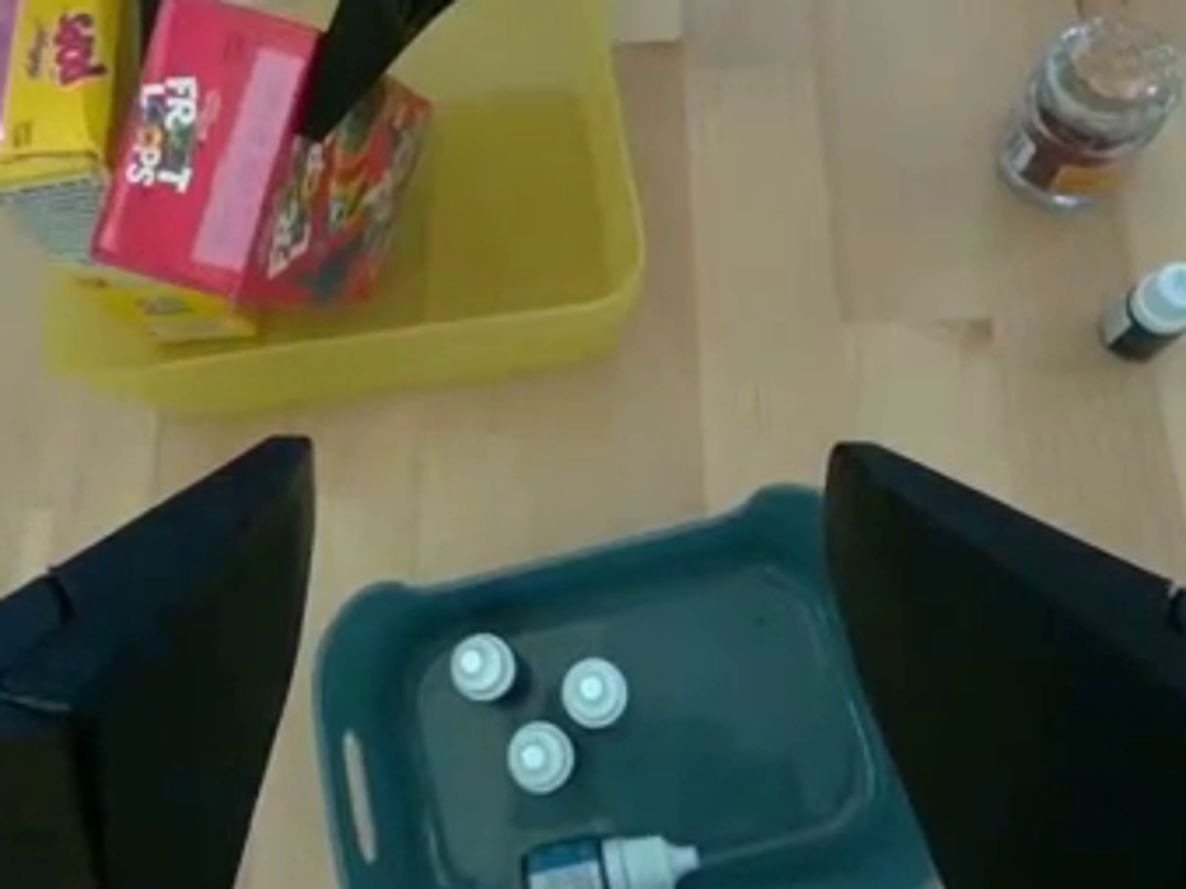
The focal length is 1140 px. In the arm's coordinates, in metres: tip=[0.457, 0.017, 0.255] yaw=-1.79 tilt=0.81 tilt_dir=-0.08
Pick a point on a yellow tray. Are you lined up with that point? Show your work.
Yellow tray: pixel (509, 281)
Where the gripper would land if lowered straight down: (625, 715)
Error right in the image ≈ -0.032 m
Error up in the image ≈ 0.148 m
Image right, in the arm's axes = (cos(yaw), sin(yaw)) = (cos(-1.79), sin(-1.79)) = (-0.217, -0.976)
Image up, in the arm's axes = (-sin(yaw), cos(yaw)) = (0.976, -0.217)
Move = error right × image right + error up × image up = -0.032 × (-0.217, -0.976) + 0.148 × (0.976, -0.217) = (0.151, -0.001) m
New position = tip + move = (0.457, 0.017) + (0.151, -0.001) = (0.608, 0.016) m
Distance to move = √(0.151² + (-0.001)²) = 0.151 m
Lined up (within 0.02 m)? 0.151 ≥ 0.02, so no
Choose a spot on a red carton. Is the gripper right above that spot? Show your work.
Red carton: pixel (253, 211)
Where the gripper would land if lowered straight down: (625, 715)
Error right in the image ≈ -0.080 m
Error up in the image ≈ 0.108 m
Image right, in the arm's axes = (cos(yaw), sin(yaw)) = (cos(-1.79), sin(-1.79)) = (-0.217, -0.976)
Image up, in the arm's axes = (-sin(yaw), cos(yaw)) = (0.976, -0.217)
Move = error right × image right + error up × image up = -0.080 × (-0.217, -0.976) + 0.108 × (0.976, -0.217) = (0.123, 0.055) m
New position = tip + move = (0.457, 0.017) + (0.123, 0.055) = (0.580, 0.072) m
Distance to move = √(0.123² + 0.055²) = 0.135 m
Lined up (within 0.02 m)? 0.135 ≥ 0.02, so no
